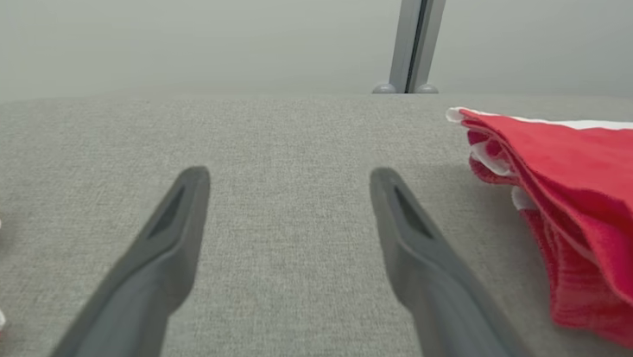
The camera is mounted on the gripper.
Where along the depth axis is point 38,212, counting from the camera (inches)?
9.7 inches
How much distance separates the camera from point 314,98 (inches)?
15.4 inches
Depth estimate for point 547,29, please. (in inches)
25.4 inches
What is the distance between the camera and point 144,304 (inches)?
2.8 inches
is point 236,147 behind point 306,195 depth-wise
Yep
